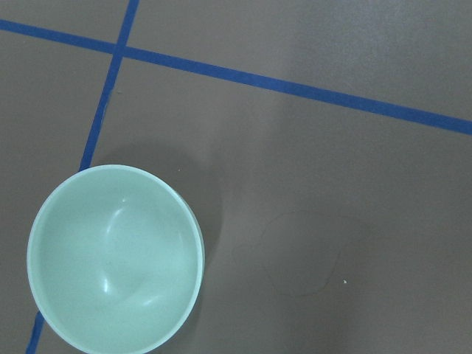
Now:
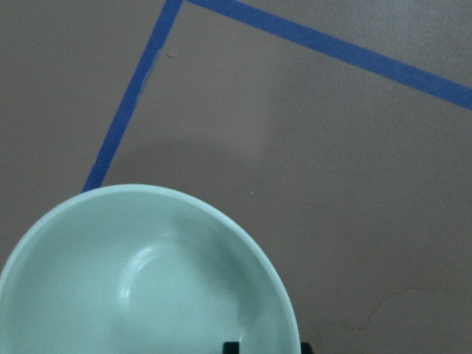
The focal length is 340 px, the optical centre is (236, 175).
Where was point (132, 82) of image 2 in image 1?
[97, 112]
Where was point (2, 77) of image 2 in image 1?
[15, 121]
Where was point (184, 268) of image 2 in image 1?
[141, 222]
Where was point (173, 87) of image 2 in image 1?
[123, 111]
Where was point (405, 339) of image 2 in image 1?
[284, 247]
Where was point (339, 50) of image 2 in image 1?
[220, 73]
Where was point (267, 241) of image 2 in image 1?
[192, 199]
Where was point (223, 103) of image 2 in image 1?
[155, 116]
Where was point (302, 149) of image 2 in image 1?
[206, 137]
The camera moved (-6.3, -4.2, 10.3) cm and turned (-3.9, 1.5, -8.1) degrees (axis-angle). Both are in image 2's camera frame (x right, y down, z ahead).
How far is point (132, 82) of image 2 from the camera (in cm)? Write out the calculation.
Same point in image 1: (97, 112)
Lens distortion: small
Without the rotation = (97, 112) rotated by (3.9, -1.5, 8.1) degrees = (96, 67)
Parallax in x = 96 - 132 = -36 px
Pixels from centre = 96 - 236 = -140 px
Depth = (focal length * move right - pixels from centre * move ahead) / parallax = (340 * (-6.3) - (-140) * 10.3) / (-36) = (-2142 - (-1442)) / (-36) = -700 / (-36) = 19.4 cm
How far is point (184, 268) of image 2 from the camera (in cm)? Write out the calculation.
Same point in image 1: (141, 222)
Lens distortion: small
Without the rotation = (141, 222) rotated by (3.9, -1.5, 8.1) degrees = (128, 184)
Parallax in y = 184 - 268 = -84 px
Pixels from centre = 184 - 175 = 9 px
Depth = (focal length * move down - pixels from centre * move ahead) / parallax = (340 * (-4.2) - 9 * 10.3) / (-84) = (-1428 - 92.7) / (-84) = -1520.7 / (-84) = 18.1 cm
